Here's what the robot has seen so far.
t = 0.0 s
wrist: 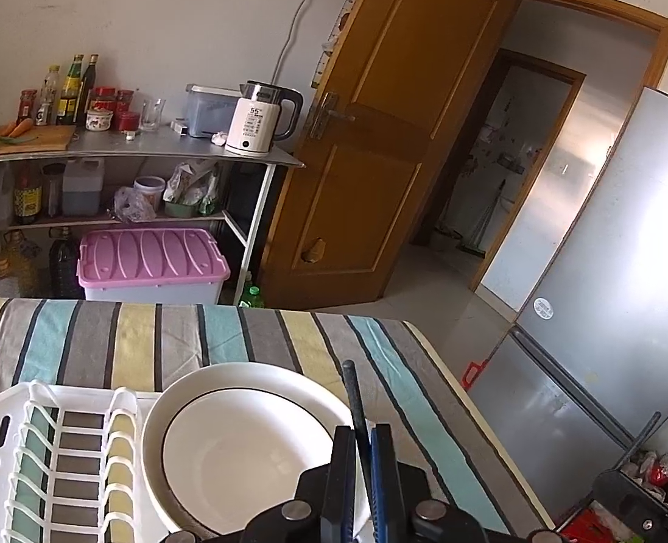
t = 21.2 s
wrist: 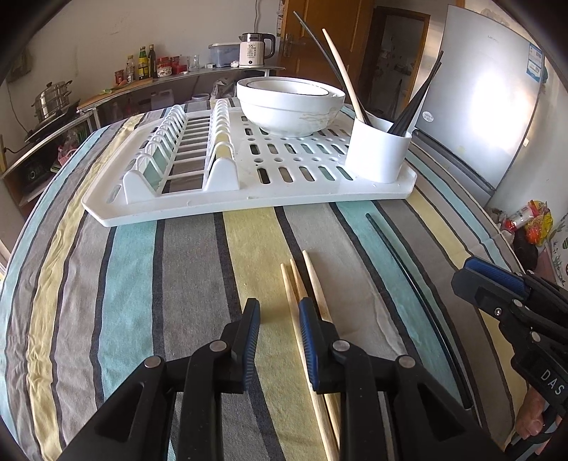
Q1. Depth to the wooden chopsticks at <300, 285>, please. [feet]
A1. The depth of the wooden chopsticks at <300, 285> is 0.5 ft.

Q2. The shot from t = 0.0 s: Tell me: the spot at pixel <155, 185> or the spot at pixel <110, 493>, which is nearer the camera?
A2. The nearer to the camera, of the spot at pixel <155, 185> and the spot at pixel <110, 493>, is the spot at pixel <110, 493>.

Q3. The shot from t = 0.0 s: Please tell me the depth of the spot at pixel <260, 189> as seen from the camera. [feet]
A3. The z-distance from the camera to the spot at pixel <260, 189> is 4.1 ft.

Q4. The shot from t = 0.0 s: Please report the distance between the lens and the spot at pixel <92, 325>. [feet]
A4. The camera's distance to the spot at pixel <92, 325> comes out to 1.1 ft.

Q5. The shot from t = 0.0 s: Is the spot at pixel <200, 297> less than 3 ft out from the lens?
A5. no

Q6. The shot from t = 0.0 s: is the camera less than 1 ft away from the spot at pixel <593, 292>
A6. no

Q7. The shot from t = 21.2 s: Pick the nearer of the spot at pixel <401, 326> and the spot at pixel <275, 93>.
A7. Comparing the spot at pixel <401, 326> and the spot at pixel <275, 93>, the smaller distance from the camera belongs to the spot at pixel <401, 326>.

